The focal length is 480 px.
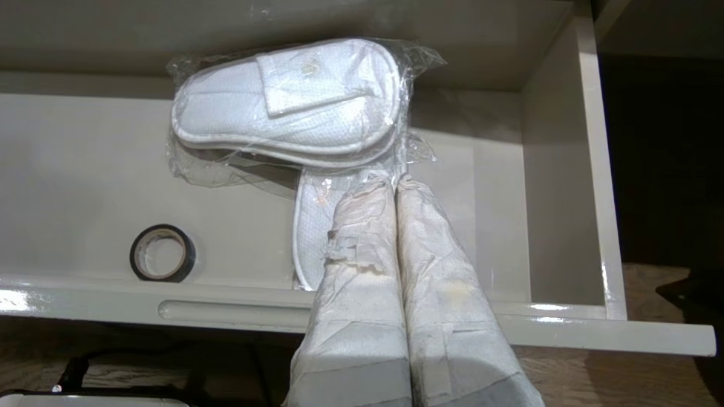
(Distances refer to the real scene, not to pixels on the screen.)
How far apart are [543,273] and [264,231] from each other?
0.268m

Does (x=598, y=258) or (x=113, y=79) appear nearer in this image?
(x=598, y=258)

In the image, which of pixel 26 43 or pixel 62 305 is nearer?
pixel 62 305

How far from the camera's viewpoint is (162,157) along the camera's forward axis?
0.496 meters

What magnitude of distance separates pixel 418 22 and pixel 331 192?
17.8 cm

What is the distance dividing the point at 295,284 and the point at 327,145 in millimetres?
135

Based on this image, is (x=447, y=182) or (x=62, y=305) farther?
(x=447, y=182)

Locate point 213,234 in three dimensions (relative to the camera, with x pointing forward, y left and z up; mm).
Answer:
(474, 150, -31)

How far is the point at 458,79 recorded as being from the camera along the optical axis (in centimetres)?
53.1

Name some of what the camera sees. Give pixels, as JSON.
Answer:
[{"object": "slim notch", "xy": [230, 313]}, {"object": "slippers", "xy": [290, 101]}]

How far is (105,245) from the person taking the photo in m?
0.468

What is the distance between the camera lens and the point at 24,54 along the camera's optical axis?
1.733 ft

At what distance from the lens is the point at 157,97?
0.520 metres

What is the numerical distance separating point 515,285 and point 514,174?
0.114 metres

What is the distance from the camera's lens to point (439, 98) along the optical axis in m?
0.538

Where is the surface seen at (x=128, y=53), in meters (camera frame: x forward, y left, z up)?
(0.514, 0.254, 0.162)

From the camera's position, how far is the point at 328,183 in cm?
45.5

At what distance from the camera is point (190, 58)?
52.2 cm
